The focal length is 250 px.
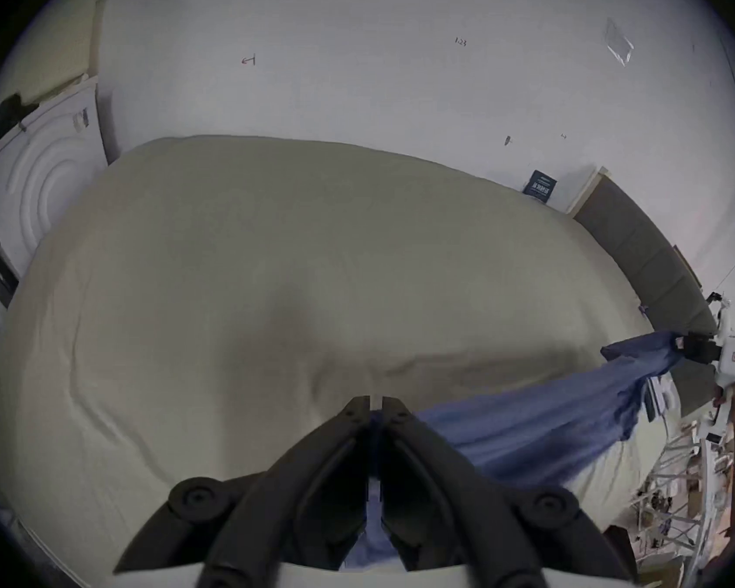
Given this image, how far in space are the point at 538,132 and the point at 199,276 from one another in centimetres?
121.4

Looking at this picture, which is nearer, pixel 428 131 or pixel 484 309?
pixel 484 309

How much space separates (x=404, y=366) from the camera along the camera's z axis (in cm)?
28.9

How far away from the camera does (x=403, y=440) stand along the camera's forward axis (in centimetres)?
7.5

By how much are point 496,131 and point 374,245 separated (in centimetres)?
80.2

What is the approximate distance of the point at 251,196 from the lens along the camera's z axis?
17.07 inches

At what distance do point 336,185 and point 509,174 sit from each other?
32.91 inches

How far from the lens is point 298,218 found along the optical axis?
0.418m

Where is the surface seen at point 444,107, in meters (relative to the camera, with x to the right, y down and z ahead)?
(0.260, -0.652, 0.676)

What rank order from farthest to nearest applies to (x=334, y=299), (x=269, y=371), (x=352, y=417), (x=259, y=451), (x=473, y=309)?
(x=473, y=309) > (x=334, y=299) > (x=269, y=371) > (x=259, y=451) > (x=352, y=417)

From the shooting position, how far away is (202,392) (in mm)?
214

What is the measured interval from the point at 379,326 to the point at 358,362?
5.9cm

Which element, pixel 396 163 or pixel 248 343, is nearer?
pixel 248 343

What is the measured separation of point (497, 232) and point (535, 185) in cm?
69.0

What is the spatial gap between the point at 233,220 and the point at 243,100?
0.584 metres

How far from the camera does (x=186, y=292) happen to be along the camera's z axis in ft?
0.912

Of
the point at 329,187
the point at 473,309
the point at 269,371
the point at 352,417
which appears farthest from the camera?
the point at 329,187

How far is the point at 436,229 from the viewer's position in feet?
1.623

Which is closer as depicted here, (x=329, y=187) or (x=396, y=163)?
(x=329, y=187)

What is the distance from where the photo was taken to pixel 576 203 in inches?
37.16

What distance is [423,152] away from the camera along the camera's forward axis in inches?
32.05

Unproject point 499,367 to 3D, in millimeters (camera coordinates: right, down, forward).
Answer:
(191, 108, 316)

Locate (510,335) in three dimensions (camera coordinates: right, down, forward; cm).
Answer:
(23.5, 6.8, 35.9)
